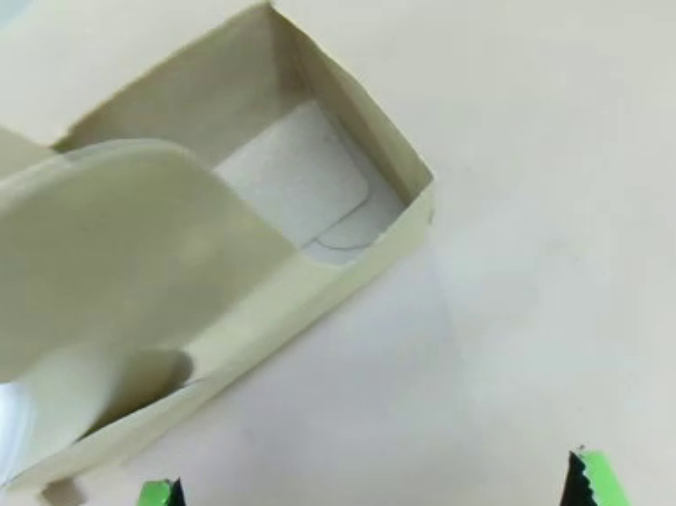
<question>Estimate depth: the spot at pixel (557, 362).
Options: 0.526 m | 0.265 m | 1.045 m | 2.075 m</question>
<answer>0.265 m</answer>
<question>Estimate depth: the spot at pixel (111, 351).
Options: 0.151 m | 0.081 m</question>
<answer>0.151 m</answer>
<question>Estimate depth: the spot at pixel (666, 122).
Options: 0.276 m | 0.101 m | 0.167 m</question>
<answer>0.276 m</answer>
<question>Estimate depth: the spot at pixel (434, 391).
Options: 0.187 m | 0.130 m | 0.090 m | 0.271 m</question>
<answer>0.271 m</answer>
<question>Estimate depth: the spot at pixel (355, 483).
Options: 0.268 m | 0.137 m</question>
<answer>0.268 m</answer>
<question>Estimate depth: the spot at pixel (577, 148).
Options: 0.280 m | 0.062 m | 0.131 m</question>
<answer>0.280 m</answer>
